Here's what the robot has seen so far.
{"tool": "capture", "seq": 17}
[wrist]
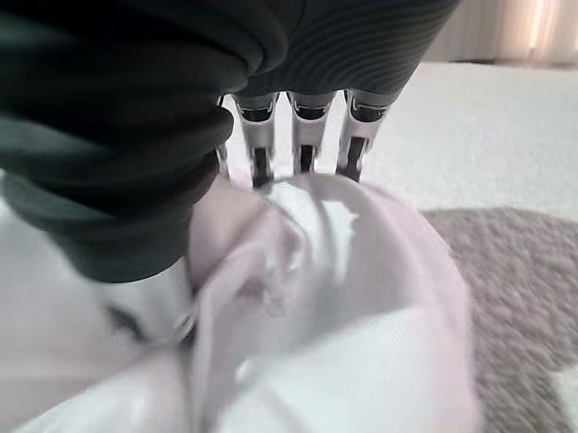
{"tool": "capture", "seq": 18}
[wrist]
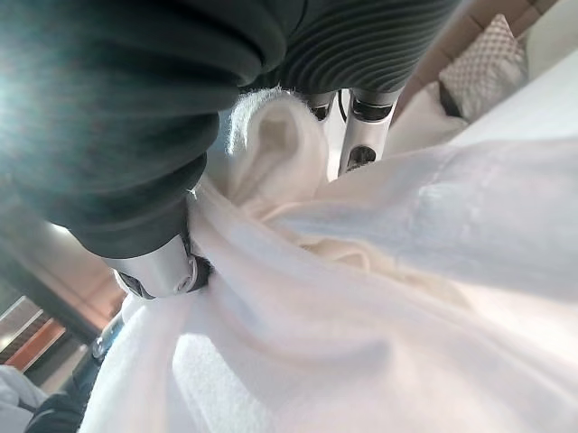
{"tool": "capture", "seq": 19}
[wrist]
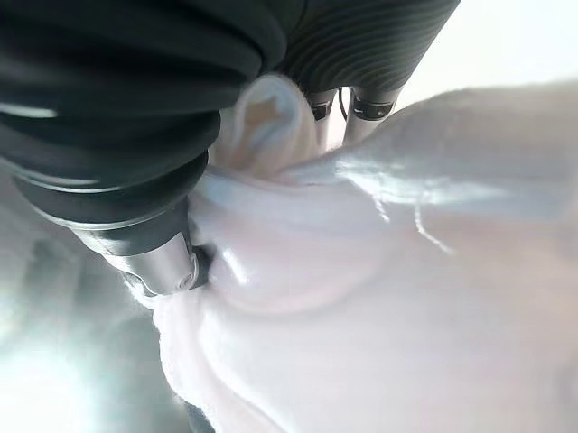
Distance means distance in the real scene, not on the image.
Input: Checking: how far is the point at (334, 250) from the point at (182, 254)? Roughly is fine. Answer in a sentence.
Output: The direct distance between the point at (334, 250) and the point at (182, 254) works out to 53 mm.
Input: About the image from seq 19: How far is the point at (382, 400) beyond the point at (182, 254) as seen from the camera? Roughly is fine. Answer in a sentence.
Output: Behind the point at (182, 254), at a greater camera distance, sits the point at (382, 400), by 28 mm.
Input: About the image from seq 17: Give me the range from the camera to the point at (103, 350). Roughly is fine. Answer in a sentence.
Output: Along the camera's viewing axis, the point at (103, 350) is 123 mm out.
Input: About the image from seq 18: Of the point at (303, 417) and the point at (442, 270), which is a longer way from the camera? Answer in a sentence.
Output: Of the point at (303, 417) and the point at (442, 270), the more remote from the camera is the point at (442, 270).
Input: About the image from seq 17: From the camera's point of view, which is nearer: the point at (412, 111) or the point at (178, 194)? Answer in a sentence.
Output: Between the point at (412, 111) and the point at (178, 194), the one more in the foreground is the point at (178, 194).
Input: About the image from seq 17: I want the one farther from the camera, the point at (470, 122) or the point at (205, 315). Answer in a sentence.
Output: Seen from the camera, of the point at (470, 122) and the point at (205, 315) the further one is the point at (470, 122).
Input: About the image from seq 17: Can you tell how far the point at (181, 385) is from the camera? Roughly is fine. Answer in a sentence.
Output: Along the camera's viewing axis, the point at (181, 385) is 98 mm out.
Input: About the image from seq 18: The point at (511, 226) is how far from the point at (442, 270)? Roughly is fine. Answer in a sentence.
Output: The point at (511, 226) lies at a distance from the point at (442, 270) of about 32 mm.
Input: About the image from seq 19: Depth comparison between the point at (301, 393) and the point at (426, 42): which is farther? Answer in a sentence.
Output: Of the point at (301, 393) and the point at (426, 42), the one sitting further away is the point at (301, 393).
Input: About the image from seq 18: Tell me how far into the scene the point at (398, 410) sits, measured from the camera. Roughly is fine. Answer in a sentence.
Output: The camera sees the point at (398, 410) at a depth of 82 mm.
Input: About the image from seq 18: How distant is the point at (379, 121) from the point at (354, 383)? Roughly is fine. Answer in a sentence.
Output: The distance separating the point at (354, 383) and the point at (379, 121) is roughly 93 mm.
